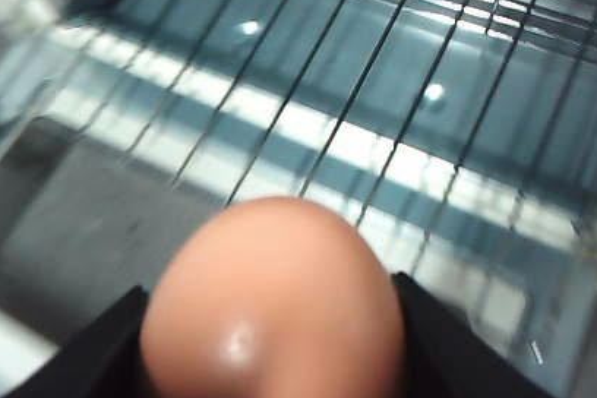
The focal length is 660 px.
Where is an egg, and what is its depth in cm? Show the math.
Position in the image: (272, 331)
Edges: (141, 346), (403, 346)
Size in the image = 403 - 141 = 262 px
Actual size ≈ 3.8 cm
Depth = focal length · actual size / size in the image = 660 · 3.8 / 262 = 9.6 cm
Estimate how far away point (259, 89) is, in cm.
33.0
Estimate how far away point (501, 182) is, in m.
0.290
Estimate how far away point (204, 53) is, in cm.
35.0
